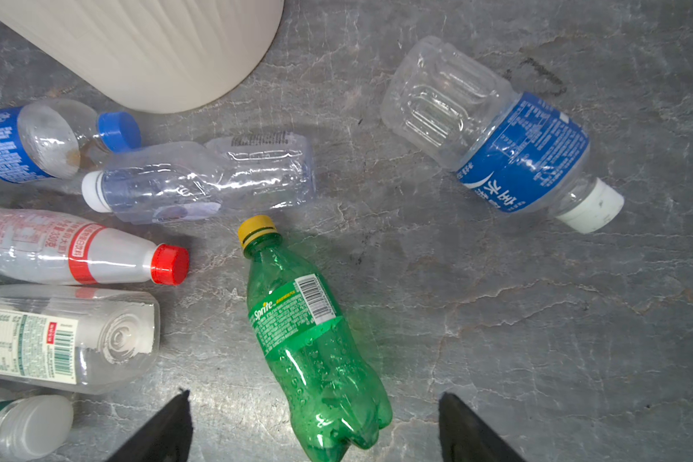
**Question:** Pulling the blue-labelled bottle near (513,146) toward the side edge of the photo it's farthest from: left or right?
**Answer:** left

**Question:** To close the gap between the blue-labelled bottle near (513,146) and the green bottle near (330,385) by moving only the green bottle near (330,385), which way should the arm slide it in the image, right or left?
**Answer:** right

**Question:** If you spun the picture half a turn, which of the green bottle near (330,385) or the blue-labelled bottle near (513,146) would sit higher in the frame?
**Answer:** the green bottle

